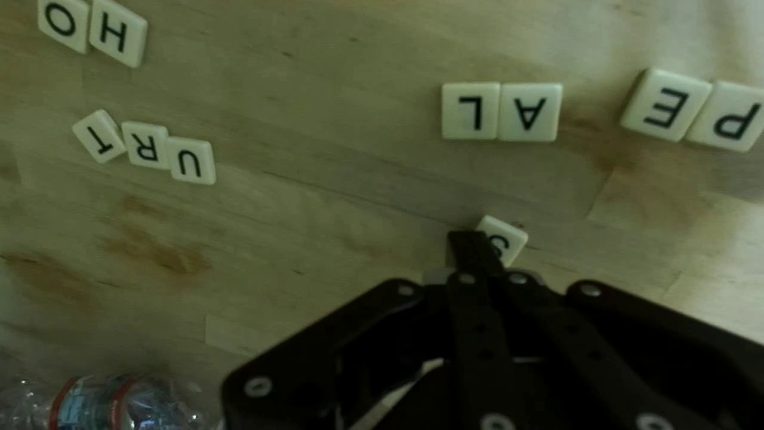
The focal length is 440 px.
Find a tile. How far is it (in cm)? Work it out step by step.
Location: (669, 96)
Endpoints: (633, 95), (697, 114)
Apparent size = sqrt((697 - 633)**2 + (114 - 95)**2) = 67 px
Real size ~ 2.0 cm
Distance = focal length * real size / apparent size = 440 * 2.0 / 67 = 13.1 cm
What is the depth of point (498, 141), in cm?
15.3
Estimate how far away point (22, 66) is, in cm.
17.8
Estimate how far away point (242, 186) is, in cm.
18.6
